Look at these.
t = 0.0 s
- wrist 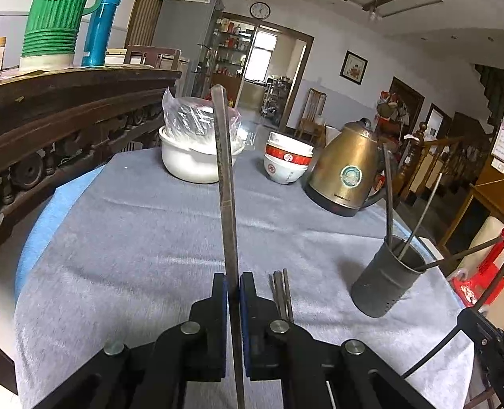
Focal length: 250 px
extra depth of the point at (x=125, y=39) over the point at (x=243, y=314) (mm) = 1620
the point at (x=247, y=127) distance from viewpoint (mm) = 3972
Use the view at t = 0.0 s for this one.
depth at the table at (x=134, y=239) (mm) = 294
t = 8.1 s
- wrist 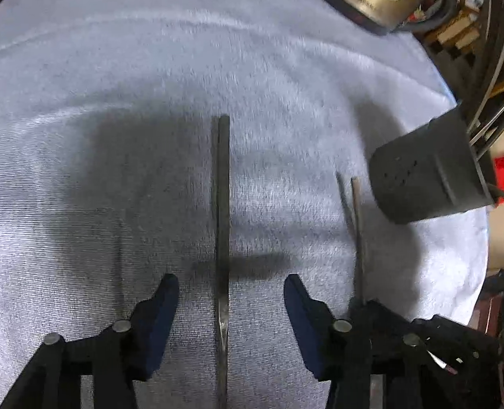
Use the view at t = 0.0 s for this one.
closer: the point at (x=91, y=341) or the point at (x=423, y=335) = point at (x=91, y=341)
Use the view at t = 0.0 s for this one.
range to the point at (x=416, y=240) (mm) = 595
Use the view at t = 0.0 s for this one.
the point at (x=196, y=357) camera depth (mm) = 65
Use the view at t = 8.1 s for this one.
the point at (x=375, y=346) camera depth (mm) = 68
